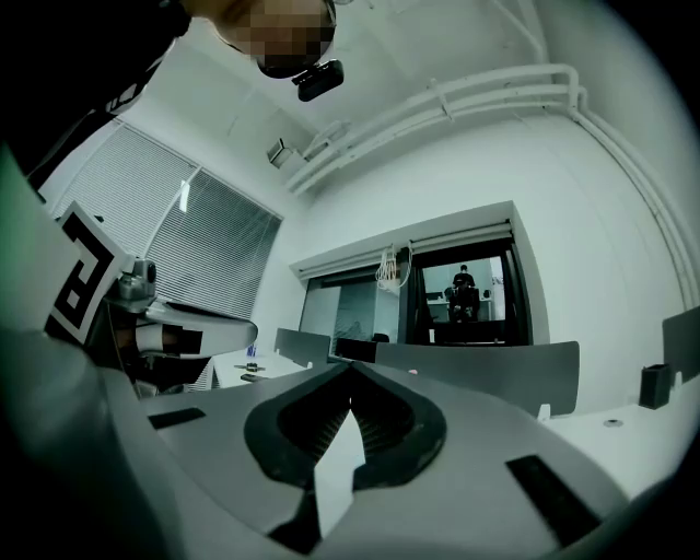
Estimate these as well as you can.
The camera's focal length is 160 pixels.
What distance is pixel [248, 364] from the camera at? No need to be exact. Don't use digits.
Seventy-two centimetres
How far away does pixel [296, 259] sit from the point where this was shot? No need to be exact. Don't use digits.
One hundred eighty-five centimetres
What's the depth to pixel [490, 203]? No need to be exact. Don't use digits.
Seventy-three centimetres
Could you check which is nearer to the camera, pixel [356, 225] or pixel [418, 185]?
Pixel [418, 185]
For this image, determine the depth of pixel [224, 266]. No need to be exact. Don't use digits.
One hundred forty-one centimetres
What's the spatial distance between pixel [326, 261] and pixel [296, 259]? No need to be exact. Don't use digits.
Forty centimetres
